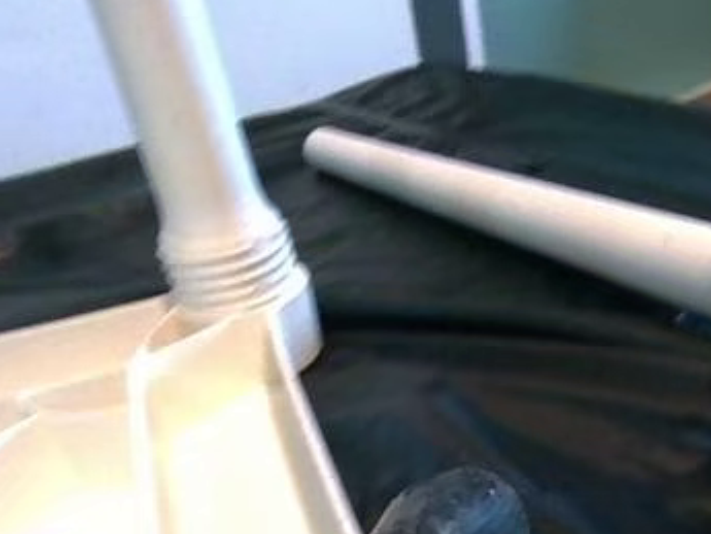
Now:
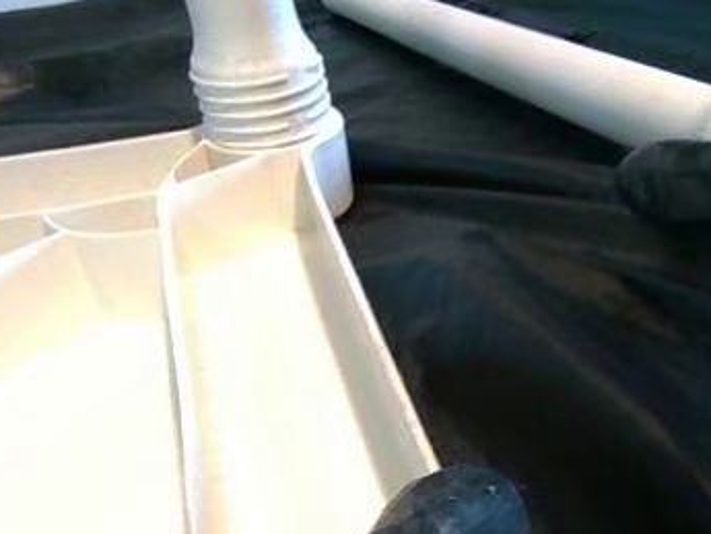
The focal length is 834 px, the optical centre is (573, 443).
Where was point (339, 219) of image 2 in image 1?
[303, 372]
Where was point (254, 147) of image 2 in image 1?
[222, 311]
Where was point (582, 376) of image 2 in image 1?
[545, 518]
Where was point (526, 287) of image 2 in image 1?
[489, 429]
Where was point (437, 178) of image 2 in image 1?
[402, 321]
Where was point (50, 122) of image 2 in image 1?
[30, 289]
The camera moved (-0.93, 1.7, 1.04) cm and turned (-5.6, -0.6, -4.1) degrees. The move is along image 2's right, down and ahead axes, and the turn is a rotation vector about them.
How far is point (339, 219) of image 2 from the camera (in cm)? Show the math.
Same point in image 1: (303, 372)
Lens distortion: small
With the camera's turn undone = (303, 372) rotated by (5.6, 0.6, 4.1) degrees = (318, 270)
Disparity in y = 270 − 219 = 51 px
Pixels from centre = 270 − 443 = -173 px
Depth = (focal length × move down − pixels from centre × move ahead) / disparity = (834 × 1.7 − (-173) × 1.04) / 51 = (1417.8 − (-179.92)) / 51 = 1597.72 / 51 = 31.3 cm
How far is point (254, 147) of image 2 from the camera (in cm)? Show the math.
Same point in image 1: (222, 311)
Lens distortion: small
With the camera's turn undone = (222, 311) rotated by (5.6, 0.6, 4.1) degrees = (238, 202)
Disparity in y = 202 − 147 = 55 px
Pixels from centre = 202 − 443 = -241 px
Depth = (focal length × move down − pixels from centre × move ahead) / disparity = (834 × 1.7 − (-241) × 1.04) / 55 = (1417.8 − (-250.64)) / 55 = 1668.44 / 55 = 30.3 cm
